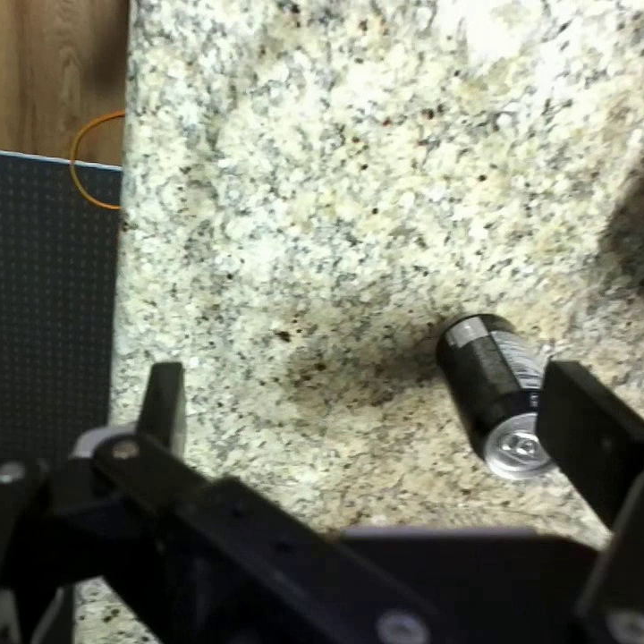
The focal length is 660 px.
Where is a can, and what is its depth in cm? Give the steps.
Location: (487, 360)
Opposite edges: (470, 315), (534, 476)
Size in pixels = sqrt((534 - 470)**2 + (476 - 315)**2) = 173 px
Real size ~ 12.3 cm
Distance = focal length * real size / size in pixels = 660 * 12.3 / 173 = 46.9 cm
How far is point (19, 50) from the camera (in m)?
1.137
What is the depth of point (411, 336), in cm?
51.1
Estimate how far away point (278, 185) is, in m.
0.450
